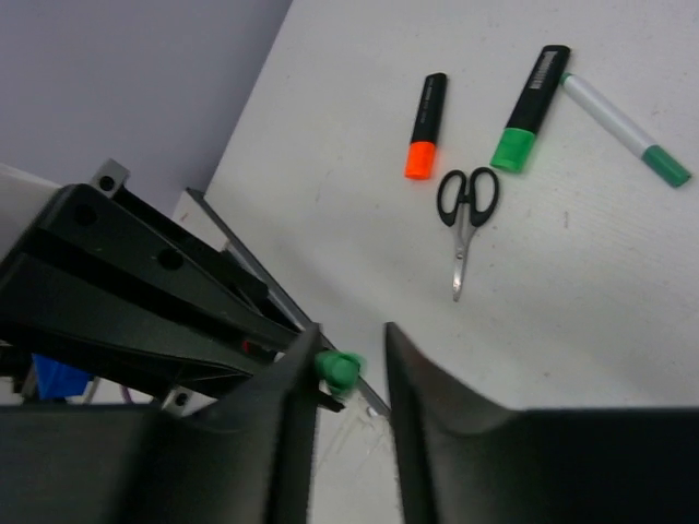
Prompt: Quick one: the orange highlighter at (426, 123) or the green cap at (665, 166), which is farther out from the camera?
Response: the orange highlighter

Prompt: Which object lies further away from the lens, the green highlighter at (531, 107) or the spot at (76, 495)?
Response: the green highlighter at (531, 107)

Prompt: Is the spot at (393, 361) set back farther from the camera than the spot at (434, 306)? Answer yes or no.
Response: no

